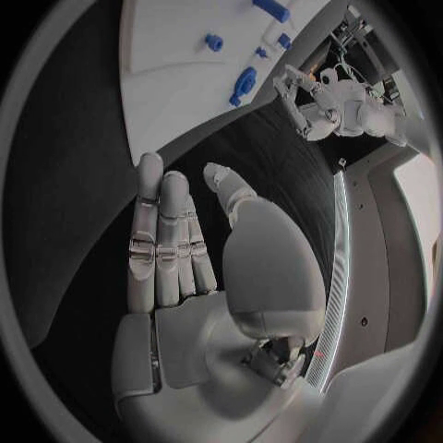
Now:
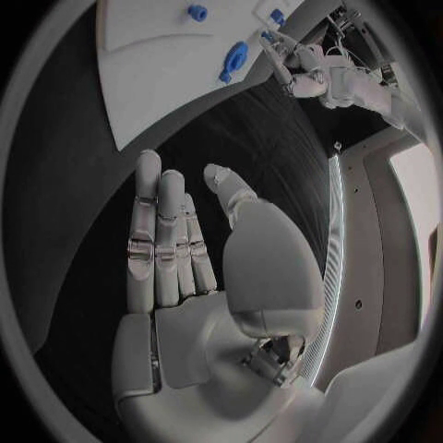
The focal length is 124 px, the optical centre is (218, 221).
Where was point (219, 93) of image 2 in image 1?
[229, 115]
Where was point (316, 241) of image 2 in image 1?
[321, 259]
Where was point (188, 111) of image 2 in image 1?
[200, 131]
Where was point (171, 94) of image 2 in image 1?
[186, 116]
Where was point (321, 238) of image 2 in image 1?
[327, 257]
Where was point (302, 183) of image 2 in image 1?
[307, 201]
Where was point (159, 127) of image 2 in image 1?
[173, 146]
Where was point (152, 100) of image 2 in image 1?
[169, 121]
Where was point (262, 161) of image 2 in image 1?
[268, 180]
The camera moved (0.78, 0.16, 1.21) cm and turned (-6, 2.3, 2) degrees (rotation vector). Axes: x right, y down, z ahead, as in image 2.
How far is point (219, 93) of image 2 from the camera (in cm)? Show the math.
Same point in image 1: (229, 115)
Lens distortion: too large to triangulate
Depth by eye ≈ 28.5 cm
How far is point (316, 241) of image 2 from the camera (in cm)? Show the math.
Same point in image 1: (321, 259)
Lens distortion: too large to triangulate
Depth by eye ≈ 108.3 cm
